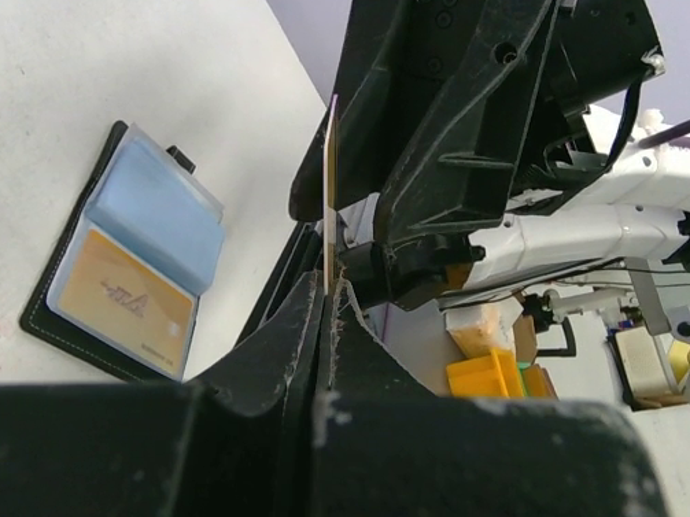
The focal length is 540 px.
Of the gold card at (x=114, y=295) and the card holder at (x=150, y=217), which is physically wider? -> the card holder
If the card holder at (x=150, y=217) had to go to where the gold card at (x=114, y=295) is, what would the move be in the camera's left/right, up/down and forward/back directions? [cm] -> left by 0.7 centimeters, down by 4.4 centimeters, back by 3.6 centimeters
